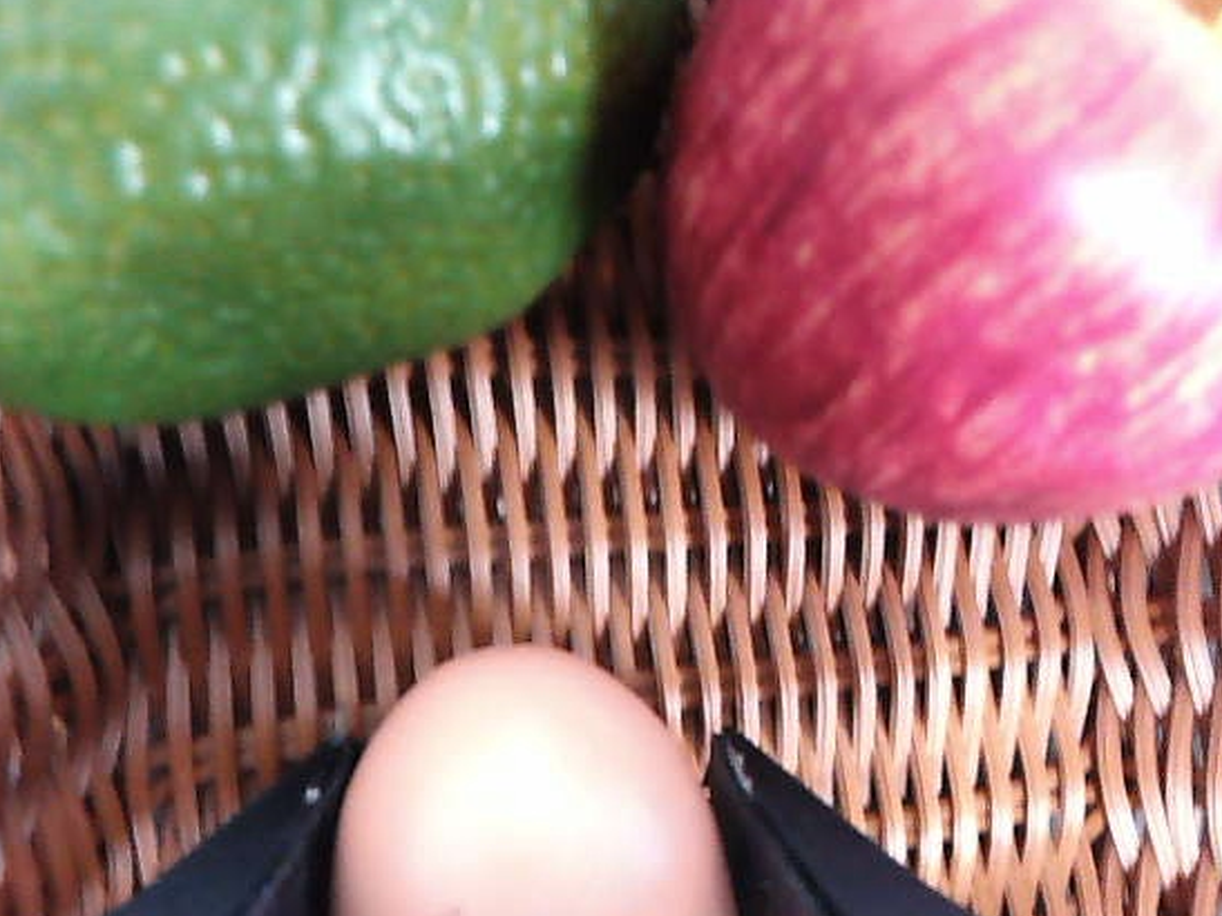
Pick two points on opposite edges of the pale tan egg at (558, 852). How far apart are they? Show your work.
Physical size: about 3.9 cm
Opposite edges: (338, 852), (722, 852)
Size in the image = 722 - 338 = 384 px
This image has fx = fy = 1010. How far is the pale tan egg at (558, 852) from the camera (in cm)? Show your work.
Depth = focal length * physical size / size in the image = 1010 * 3.9 / 384 = 10.3 cm
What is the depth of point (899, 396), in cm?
8.2
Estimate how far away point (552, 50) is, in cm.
8.6
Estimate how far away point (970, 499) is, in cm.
9.0
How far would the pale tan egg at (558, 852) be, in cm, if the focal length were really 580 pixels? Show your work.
Depth = focal length * physical size / size in the image = 580 * 3.9 / 384 = 5.9 cm
